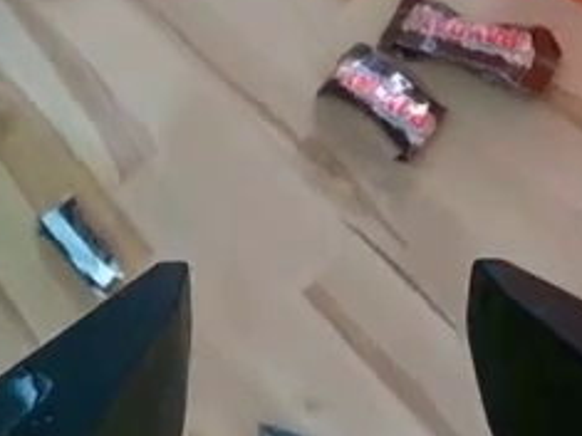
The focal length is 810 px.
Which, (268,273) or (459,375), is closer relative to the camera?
(459,375)

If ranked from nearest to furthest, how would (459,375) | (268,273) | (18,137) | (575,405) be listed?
(575,405) < (459,375) < (268,273) < (18,137)

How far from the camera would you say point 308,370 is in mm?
423

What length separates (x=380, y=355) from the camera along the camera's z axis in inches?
16.33

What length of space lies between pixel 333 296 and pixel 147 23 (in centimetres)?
22.3

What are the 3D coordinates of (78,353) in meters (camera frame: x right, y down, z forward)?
(-0.020, 0.013, 0.077)

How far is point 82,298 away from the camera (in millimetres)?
472

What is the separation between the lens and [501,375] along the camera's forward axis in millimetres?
99

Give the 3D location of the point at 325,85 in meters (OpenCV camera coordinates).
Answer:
(0.019, -0.075, 0.453)

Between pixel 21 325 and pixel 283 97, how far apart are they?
20.6 cm

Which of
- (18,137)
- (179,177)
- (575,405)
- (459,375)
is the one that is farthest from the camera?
(18,137)

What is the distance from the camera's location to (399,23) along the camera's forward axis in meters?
0.453

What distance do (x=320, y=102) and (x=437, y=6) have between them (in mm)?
85

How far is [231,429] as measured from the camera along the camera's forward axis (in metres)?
0.425

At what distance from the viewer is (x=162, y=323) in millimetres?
85

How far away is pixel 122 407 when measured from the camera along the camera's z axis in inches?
2.77

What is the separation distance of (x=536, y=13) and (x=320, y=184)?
0.153 metres

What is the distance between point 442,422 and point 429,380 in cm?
2.1

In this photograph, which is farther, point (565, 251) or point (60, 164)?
point (60, 164)

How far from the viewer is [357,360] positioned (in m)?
0.417

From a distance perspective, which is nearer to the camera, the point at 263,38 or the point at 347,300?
the point at 347,300

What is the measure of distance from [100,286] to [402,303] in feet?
0.560

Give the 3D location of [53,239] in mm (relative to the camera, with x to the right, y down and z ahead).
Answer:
(-143, 12, 485)
